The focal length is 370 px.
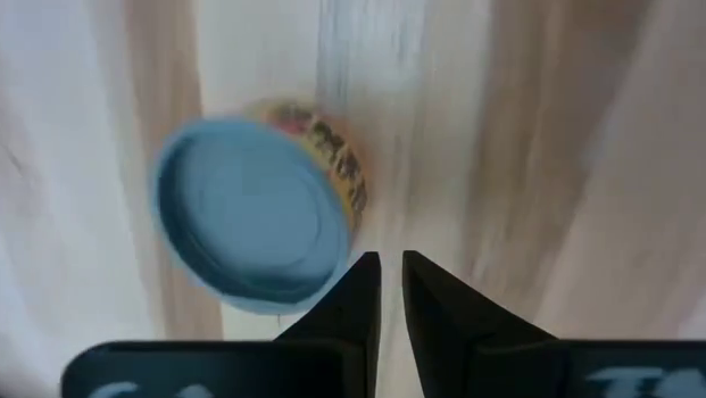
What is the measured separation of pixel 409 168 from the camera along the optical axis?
0.13 m

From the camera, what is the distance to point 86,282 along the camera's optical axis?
0.20 meters

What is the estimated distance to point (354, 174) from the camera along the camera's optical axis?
0.407 feet

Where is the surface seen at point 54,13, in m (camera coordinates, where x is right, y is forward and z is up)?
(-0.112, 0.137, 0.069)

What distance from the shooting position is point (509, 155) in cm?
11.6

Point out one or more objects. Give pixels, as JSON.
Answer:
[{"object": "yellow label", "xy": [339, 162]}]

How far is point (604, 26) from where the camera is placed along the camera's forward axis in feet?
0.32

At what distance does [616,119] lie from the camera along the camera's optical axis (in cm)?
10.4

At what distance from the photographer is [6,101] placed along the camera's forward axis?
16.0 cm

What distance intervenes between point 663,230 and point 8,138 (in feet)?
0.86

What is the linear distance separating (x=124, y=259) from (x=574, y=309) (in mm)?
199

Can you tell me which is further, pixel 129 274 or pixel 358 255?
pixel 129 274

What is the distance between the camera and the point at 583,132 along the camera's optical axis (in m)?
0.11

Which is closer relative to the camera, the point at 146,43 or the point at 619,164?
the point at 619,164

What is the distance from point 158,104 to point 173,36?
0.087ft

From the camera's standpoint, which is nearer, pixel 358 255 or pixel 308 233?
pixel 308 233

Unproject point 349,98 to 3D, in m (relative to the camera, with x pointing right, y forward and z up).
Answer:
(-0.001, 0.122, 0.033)

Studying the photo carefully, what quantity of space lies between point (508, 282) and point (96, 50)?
177mm
